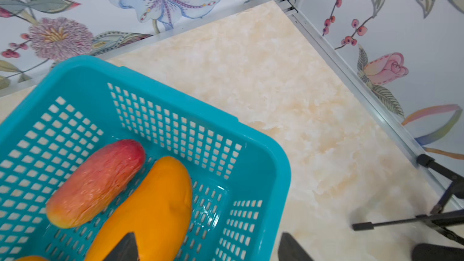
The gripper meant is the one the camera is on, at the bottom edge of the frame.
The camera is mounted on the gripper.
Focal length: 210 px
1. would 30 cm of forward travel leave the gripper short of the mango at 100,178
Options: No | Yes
No
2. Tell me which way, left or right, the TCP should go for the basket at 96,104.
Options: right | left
left
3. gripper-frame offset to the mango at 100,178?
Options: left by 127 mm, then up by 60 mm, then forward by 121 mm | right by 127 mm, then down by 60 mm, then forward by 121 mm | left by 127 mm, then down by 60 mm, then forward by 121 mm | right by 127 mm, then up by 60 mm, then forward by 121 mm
left by 127 mm, then down by 60 mm, then forward by 121 mm
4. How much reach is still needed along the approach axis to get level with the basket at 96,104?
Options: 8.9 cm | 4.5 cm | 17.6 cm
17.6 cm
